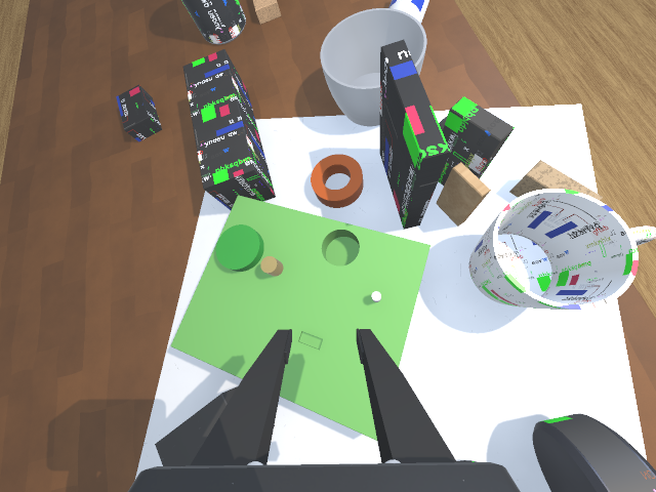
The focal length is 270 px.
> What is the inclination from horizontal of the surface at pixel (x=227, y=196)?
90 deg
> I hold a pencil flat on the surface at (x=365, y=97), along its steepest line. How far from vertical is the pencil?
3 deg
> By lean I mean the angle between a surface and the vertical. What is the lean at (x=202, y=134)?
90 deg
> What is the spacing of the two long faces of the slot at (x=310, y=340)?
10 millimeters
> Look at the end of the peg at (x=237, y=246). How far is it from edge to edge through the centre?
46 millimeters
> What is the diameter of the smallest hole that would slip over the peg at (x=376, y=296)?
8 millimeters
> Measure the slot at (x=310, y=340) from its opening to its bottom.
4 millimeters
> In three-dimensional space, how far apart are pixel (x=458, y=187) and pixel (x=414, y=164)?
72 millimeters
